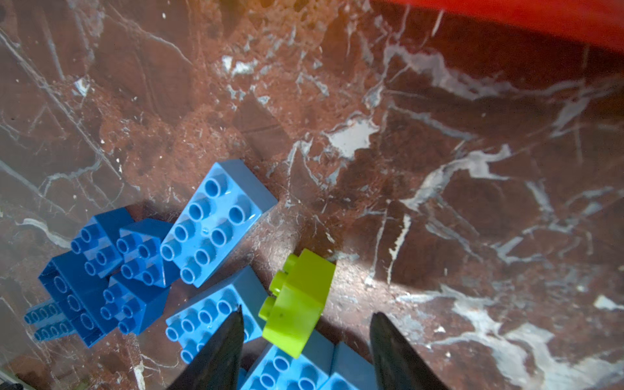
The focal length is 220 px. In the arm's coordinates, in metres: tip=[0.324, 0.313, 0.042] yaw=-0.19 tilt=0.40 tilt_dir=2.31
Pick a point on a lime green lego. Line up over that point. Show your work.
Lime green lego: at (300, 286)
Going straight down, the gripper lands at: (301, 322)
Offset right in the picture ≈ -0.001 m
Offset up in the picture ≈ 0.014 m
Picture right, in the arm's axes = (cos(yaw), sin(yaw)) = (cos(-0.19), sin(-0.19)) = (0.982, -0.189)
Picture up, in the arm's axes = (-sin(yaw), cos(yaw)) = (0.189, 0.982)
Move = offset right * picture right + offset up * picture up = -0.001 * (0.982, -0.189) + 0.014 * (0.189, 0.982) = (0.002, 0.014) m
Goal = tip + move = (0.324, 0.313) + (0.002, 0.014) = (0.326, 0.327) m
Distance to move = sqrt(0.002^2 + 0.014^2) = 0.014 m
Lined up before moving (within 0.02 m)? 0.014 < 0.02, so yes
